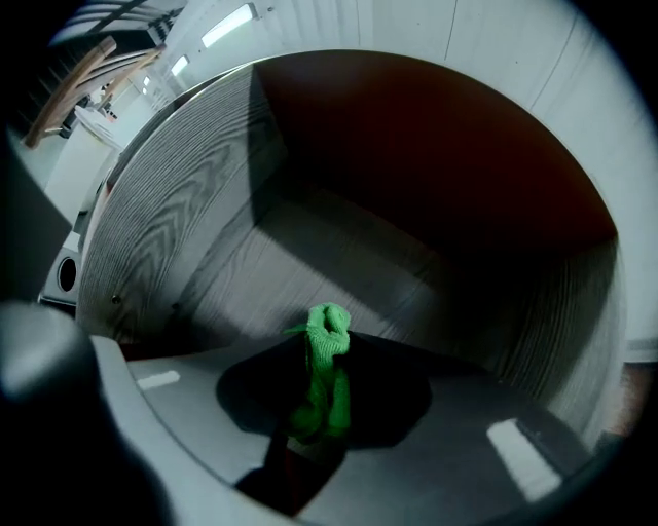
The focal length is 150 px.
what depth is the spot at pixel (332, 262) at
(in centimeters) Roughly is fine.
Maybe 15 centimeters.

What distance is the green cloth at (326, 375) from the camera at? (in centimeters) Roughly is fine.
Close to 8 centimeters.

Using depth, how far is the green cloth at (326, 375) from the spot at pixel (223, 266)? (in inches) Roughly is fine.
It's about 6 inches.

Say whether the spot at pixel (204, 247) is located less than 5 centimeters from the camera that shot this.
No.

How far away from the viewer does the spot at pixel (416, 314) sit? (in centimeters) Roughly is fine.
It's roughly 13 centimeters from the lens.

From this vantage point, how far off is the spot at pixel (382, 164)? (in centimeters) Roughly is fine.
It's about 10 centimeters away.

